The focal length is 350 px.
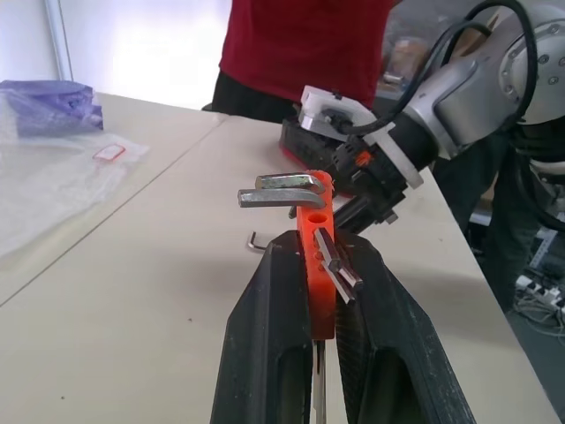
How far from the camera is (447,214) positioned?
0.457m

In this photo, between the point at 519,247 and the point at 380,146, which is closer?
the point at 380,146

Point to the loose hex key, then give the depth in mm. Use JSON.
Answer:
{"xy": [252, 244], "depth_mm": 329}

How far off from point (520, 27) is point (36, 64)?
1.074m

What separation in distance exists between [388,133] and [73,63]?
1.042 meters

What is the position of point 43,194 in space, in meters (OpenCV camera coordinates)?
(-0.242, -0.020, 0.350)

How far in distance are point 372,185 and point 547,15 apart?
5.56 inches

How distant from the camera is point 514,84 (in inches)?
8.46

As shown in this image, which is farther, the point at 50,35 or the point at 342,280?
the point at 50,35

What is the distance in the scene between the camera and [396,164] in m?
0.249

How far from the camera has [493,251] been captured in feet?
3.287

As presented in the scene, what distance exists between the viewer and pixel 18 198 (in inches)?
13.27

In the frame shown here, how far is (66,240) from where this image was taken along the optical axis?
30.3 centimetres

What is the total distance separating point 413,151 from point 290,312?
8.59 inches

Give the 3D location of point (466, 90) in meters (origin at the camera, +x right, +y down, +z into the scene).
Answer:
(0.121, -0.082, 0.227)

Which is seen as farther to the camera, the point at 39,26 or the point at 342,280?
the point at 39,26

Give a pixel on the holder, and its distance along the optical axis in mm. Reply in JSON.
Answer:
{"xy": [314, 265], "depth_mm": 74}

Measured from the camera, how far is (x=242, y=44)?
778 mm

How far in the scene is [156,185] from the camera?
411mm
